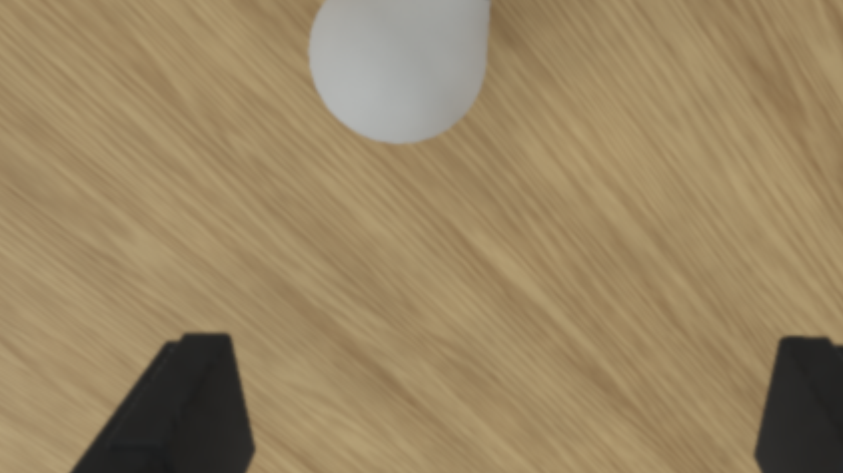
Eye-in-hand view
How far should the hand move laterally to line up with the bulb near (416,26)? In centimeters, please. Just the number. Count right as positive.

-2.6

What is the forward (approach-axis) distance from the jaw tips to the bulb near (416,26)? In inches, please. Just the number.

4.6

